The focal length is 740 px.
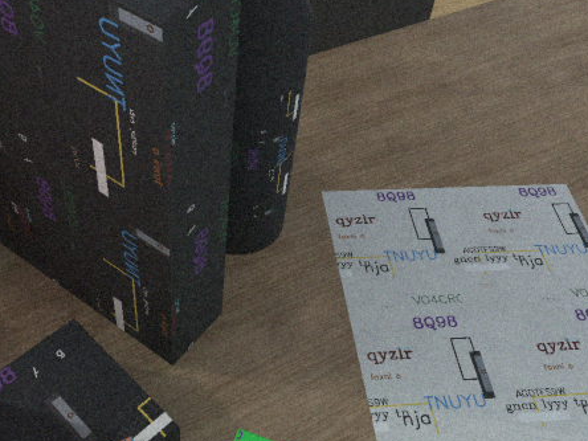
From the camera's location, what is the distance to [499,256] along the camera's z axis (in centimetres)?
58.0

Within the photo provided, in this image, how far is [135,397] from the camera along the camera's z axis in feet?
1.367

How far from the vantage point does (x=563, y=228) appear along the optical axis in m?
0.606

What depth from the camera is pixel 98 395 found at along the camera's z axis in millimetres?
415

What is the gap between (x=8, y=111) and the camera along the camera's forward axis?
1.323 ft

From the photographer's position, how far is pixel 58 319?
499 millimetres

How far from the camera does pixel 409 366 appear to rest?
507mm

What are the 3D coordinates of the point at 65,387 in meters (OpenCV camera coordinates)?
(-0.131, 0.096, 0.416)

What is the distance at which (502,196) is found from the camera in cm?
62.3

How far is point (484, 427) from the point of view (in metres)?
0.484
